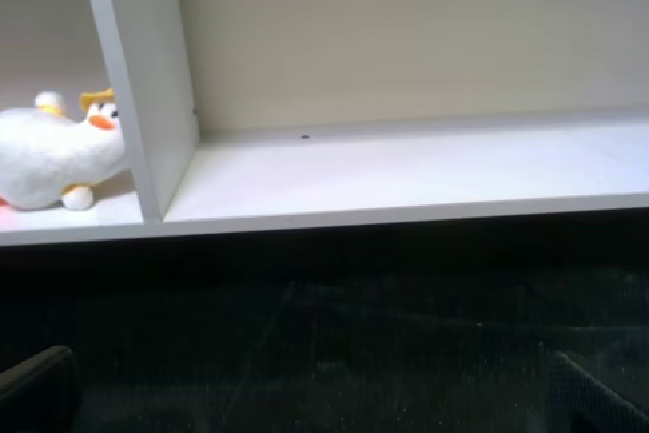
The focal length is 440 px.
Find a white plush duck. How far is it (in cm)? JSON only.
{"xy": [51, 155], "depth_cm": 30.8}
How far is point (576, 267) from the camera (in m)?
0.373
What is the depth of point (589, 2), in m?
0.436
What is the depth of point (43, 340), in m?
0.339
